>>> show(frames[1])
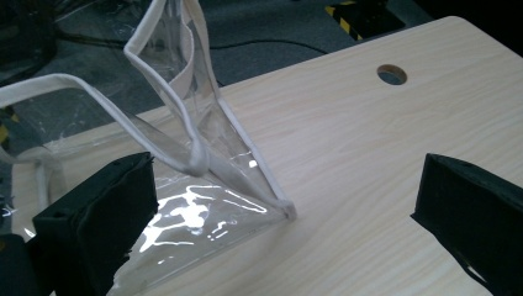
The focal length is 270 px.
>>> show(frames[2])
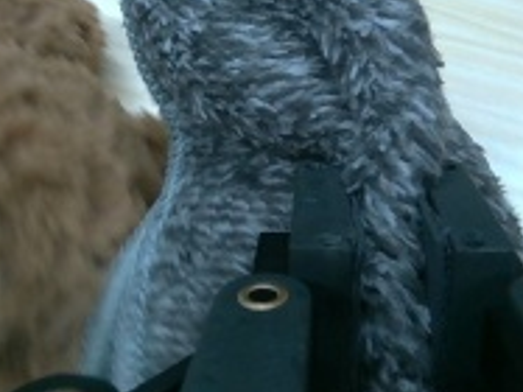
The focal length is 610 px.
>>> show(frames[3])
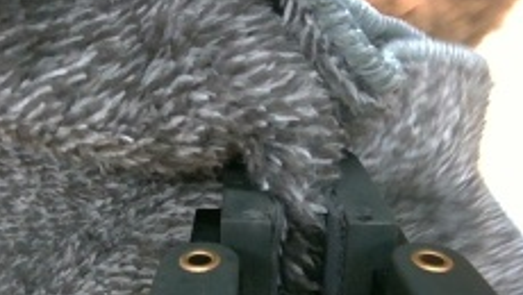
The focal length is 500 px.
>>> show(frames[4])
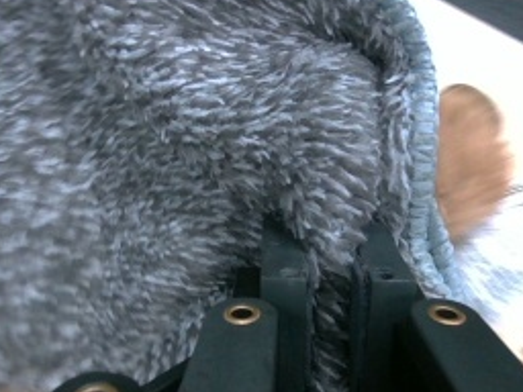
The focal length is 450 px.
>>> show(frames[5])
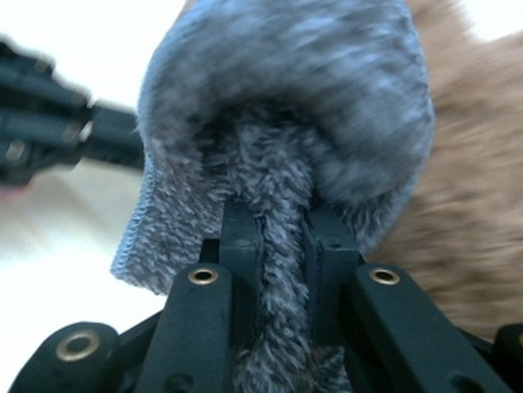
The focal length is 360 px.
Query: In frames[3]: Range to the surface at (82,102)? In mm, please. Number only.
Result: 90
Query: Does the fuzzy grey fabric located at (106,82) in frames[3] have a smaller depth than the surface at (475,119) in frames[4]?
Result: Yes
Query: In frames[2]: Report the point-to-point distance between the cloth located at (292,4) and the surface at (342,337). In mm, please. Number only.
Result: 59
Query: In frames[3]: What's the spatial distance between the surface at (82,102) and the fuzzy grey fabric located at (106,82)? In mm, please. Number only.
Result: 6
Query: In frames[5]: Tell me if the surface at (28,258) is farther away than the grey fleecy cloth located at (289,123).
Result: Yes
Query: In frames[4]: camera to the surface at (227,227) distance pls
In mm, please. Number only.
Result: 113
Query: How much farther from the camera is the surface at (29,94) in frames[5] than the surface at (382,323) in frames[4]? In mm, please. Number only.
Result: 73
